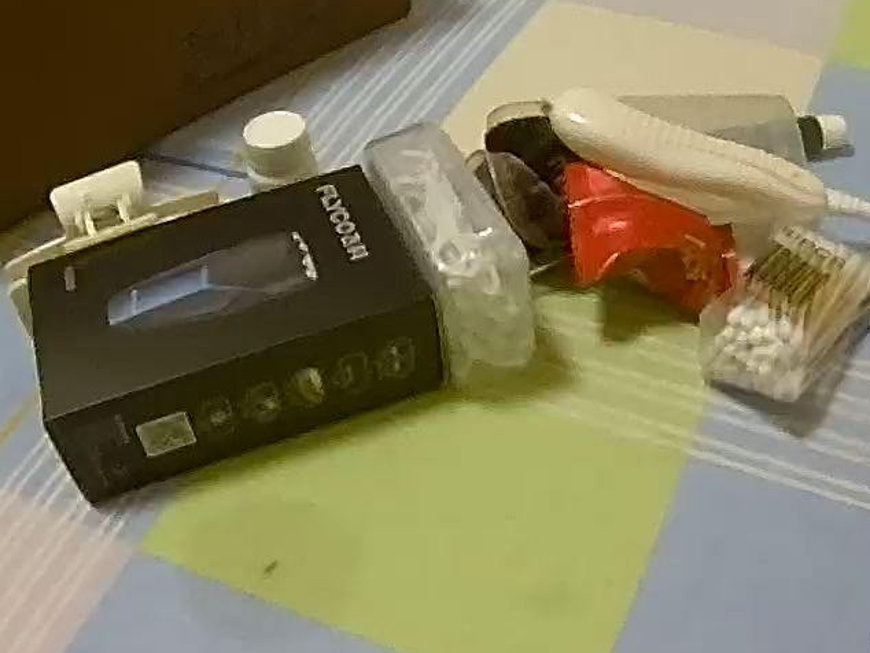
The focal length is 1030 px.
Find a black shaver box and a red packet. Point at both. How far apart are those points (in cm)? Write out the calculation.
Black shaver box: pixel (251, 332), depth ≈ 31.4 cm
Red packet: pixel (637, 243), depth ≈ 33.8 cm
Difference in the image plane ≈ 13.0 cm
Depth difference = 33.8 - 31.4 = 2.4 cm
Distance = sqrt(difference in the image plane^2 + depth difference^2) = sqrt(13.0^2 + 2.4^2) = 13.2 cm
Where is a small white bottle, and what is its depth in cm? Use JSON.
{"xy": [276, 147], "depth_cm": 37.4}
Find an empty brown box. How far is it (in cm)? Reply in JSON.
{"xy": [32, 85], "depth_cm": 39.1}
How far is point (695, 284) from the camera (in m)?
0.351
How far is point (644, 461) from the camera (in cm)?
32.7
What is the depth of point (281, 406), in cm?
33.0
